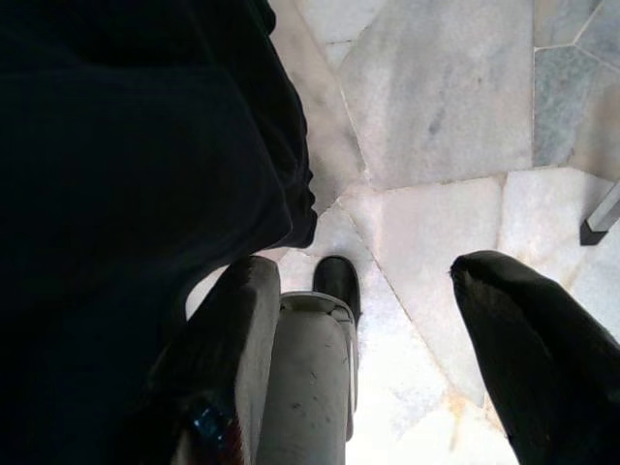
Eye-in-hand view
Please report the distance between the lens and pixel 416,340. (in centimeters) 60.6 centimeters
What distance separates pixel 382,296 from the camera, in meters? 0.611 meters
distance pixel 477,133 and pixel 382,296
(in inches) 11.3 inches
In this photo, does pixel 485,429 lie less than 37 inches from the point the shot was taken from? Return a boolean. true
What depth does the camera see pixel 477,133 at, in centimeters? 58.9 centimeters
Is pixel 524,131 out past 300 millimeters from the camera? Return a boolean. true
